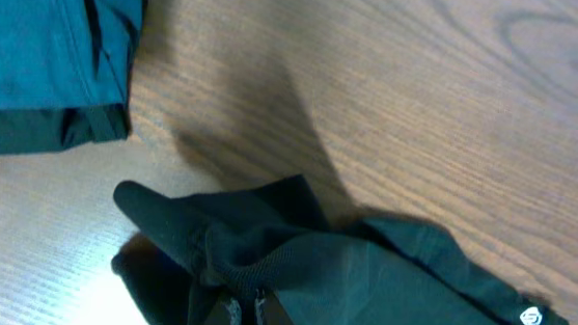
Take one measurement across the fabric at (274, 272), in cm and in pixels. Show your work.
Actual size ≈ 36.3 cm
Endpoints: (115, 270), (494, 276)
Size in the image = √((494 - 115)² + (276 - 270)²) = 379 px
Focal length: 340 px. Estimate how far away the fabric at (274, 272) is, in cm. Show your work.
Depth = focal length · actual size / size in the image = 340 · 36.3 / 379 = 32.6 cm
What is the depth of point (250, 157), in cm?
30.3
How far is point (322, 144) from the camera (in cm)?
31.4
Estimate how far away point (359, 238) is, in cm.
31.3
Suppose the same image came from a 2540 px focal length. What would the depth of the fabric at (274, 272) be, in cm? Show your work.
Depth = focal length · actual size / size in the image = 2540 · 36.3 / 379 = 243.3 cm
